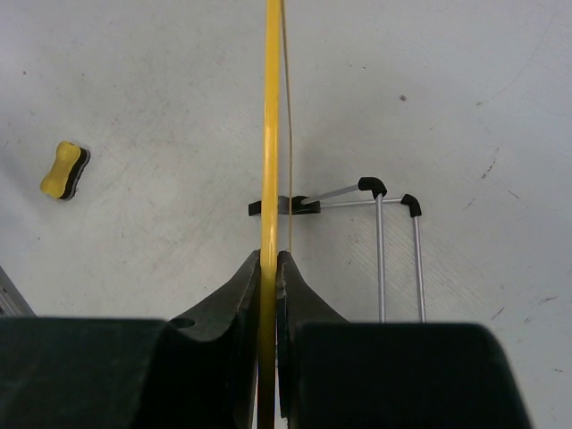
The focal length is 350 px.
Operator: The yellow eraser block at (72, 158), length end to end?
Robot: It's 7.2 centimetres long.
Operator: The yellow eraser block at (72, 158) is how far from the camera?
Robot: Approximately 43.8 centimetres.
